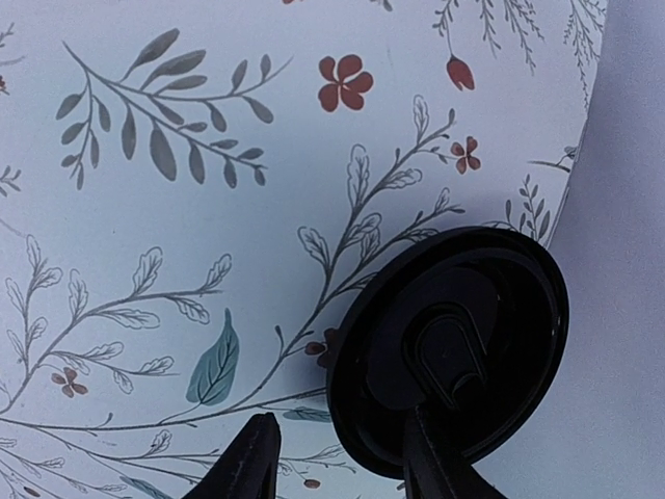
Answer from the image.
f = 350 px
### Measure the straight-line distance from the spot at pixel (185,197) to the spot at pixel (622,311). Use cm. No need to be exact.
18 centimetres

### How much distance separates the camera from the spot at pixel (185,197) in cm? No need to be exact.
8 centimetres

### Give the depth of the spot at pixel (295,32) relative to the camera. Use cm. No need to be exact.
8 centimetres

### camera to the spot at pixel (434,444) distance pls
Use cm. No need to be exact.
7 centimetres

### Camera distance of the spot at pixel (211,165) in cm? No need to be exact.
8 centimetres

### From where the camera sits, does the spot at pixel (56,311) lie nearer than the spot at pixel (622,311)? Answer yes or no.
yes

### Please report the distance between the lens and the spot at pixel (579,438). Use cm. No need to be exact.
12 centimetres

